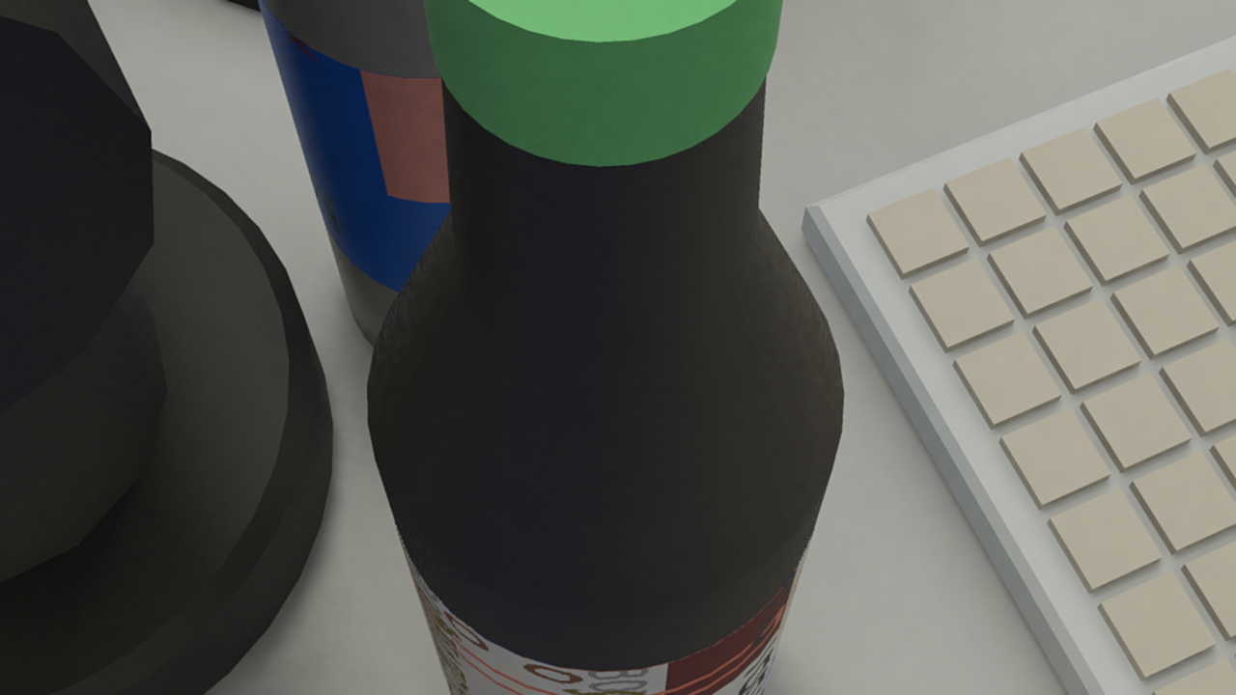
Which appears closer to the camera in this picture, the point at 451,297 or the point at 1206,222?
the point at 451,297

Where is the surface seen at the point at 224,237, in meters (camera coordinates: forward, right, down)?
(0.343, -0.079, -0.022)

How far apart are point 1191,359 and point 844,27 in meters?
0.12

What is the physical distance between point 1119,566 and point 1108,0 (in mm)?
151

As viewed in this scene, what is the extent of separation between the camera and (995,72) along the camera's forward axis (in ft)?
1.32

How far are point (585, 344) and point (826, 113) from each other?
24.2cm

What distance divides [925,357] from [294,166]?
0.15 m

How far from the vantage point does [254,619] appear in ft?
1.08

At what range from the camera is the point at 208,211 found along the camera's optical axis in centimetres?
34.5

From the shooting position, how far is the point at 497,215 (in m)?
0.15

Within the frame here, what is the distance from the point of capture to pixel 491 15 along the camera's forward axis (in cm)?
12.6

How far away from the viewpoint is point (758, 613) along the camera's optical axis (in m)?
0.23

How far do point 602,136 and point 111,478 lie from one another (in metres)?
0.20

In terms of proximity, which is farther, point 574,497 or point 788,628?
point 788,628

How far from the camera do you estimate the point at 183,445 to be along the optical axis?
0.32 metres

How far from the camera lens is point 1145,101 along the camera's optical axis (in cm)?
38.3

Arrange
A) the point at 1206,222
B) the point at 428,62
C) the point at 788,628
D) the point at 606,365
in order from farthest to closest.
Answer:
the point at 1206,222, the point at 788,628, the point at 428,62, the point at 606,365

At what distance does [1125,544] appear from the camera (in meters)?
0.33

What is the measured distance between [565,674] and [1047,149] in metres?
0.20

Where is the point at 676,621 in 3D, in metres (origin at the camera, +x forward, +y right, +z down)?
(0.207, 0.007, 0.033)

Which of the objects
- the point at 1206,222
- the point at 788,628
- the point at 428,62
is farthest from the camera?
the point at 1206,222

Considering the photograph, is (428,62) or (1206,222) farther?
(1206,222)

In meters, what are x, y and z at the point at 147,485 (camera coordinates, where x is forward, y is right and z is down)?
(0.319, -0.088, 0.026)
